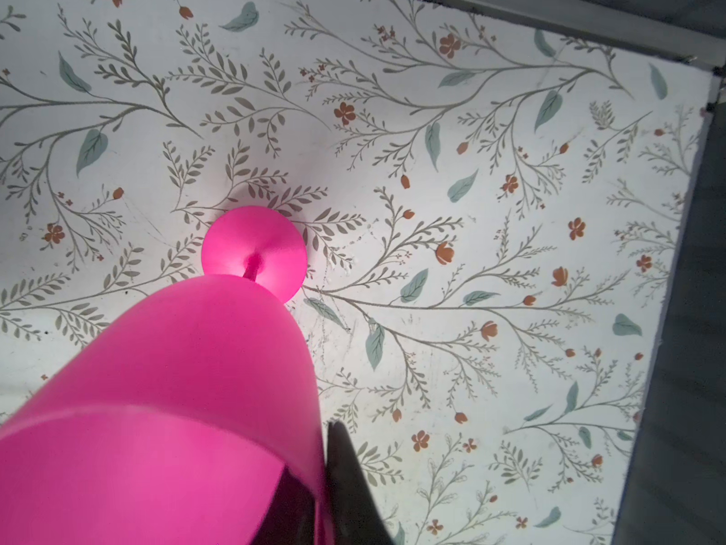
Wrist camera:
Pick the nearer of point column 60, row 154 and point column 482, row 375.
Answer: point column 60, row 154
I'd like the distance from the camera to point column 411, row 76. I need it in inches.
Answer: 9.2
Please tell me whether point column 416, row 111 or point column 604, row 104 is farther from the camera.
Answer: point column 604, row 104
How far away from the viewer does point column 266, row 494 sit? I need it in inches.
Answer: 4.1
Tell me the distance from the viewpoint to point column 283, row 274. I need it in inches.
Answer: 8.5
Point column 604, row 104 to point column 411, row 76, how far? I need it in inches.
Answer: 6.5
